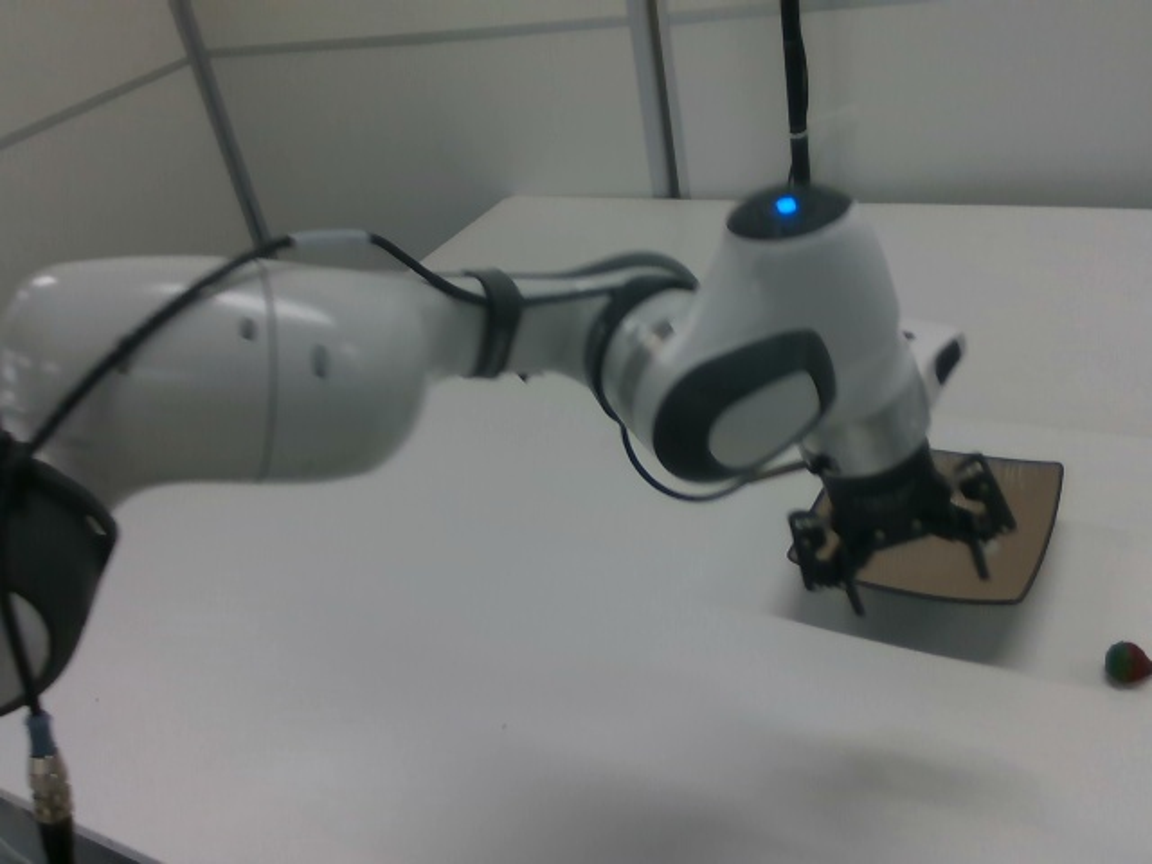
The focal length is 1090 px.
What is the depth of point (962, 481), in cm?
74.3
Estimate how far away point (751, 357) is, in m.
0.598
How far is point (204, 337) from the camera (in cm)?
47.9
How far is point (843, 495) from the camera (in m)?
0.719
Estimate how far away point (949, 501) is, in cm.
74.7
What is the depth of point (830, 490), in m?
0.729
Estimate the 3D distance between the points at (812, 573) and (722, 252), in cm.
28.0
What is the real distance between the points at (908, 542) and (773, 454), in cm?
20.4
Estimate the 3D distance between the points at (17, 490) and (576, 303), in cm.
34.5
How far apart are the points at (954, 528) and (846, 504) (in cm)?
9.0
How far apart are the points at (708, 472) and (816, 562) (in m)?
0.196
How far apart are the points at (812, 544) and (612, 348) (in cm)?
22.5
